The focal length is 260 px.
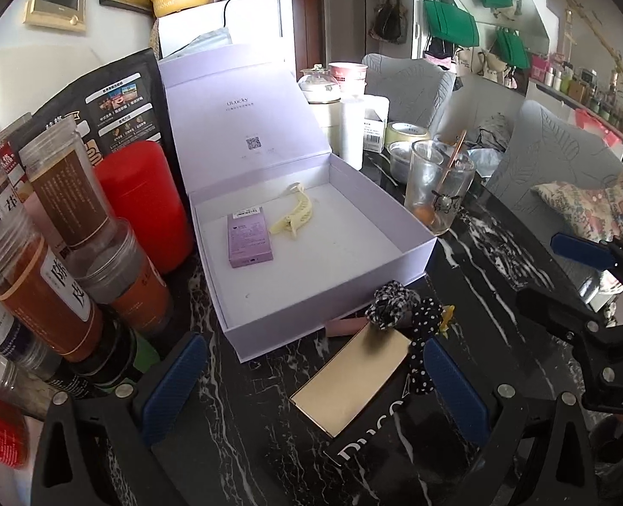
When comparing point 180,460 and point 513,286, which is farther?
point 513,286

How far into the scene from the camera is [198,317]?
0.844ft

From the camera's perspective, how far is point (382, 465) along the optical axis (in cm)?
15.3

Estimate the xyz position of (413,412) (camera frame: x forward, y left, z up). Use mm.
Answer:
(182, -88, -137)

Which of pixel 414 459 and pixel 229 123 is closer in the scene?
pixel 414 459

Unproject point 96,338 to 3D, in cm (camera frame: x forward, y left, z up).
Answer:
(14.6, 16.9, -6.5)

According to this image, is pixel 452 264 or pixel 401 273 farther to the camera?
pixel 452 264

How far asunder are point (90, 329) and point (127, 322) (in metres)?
0.049

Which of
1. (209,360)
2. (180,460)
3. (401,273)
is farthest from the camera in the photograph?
(401,273)

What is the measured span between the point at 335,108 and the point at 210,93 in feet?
0.702

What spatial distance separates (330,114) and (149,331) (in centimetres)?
41.8

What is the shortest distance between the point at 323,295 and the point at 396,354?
7.5cm

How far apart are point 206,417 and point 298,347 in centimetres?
10.9

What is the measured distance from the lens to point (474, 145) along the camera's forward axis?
5.147 feet

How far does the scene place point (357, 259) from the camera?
0.303m

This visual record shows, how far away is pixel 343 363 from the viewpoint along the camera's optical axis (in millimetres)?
184

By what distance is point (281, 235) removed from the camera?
0.333 m

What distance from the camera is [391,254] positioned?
0.307 metres

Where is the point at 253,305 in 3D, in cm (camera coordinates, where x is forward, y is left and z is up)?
(26.4, 6.0, -5.4)

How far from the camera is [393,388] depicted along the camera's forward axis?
0.178 metres

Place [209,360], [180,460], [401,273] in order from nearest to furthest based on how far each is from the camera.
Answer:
[180,460] → [209,360] → [401,273]

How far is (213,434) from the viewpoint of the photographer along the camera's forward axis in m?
0.174

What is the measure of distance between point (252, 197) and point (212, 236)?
8.2 cm
